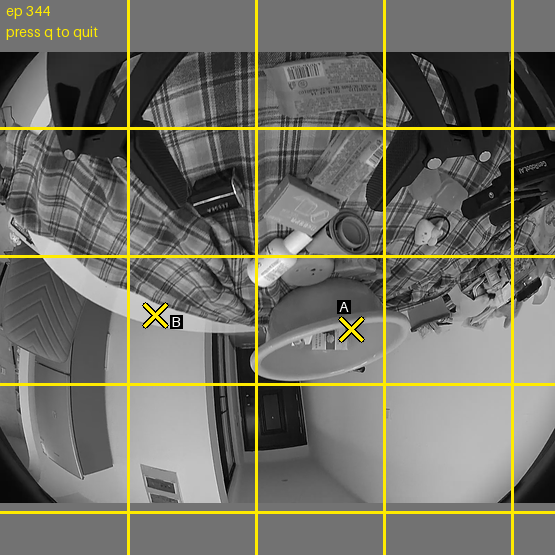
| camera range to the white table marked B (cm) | 46 |
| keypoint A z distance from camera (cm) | 48 |
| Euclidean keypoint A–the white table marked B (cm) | 48 |
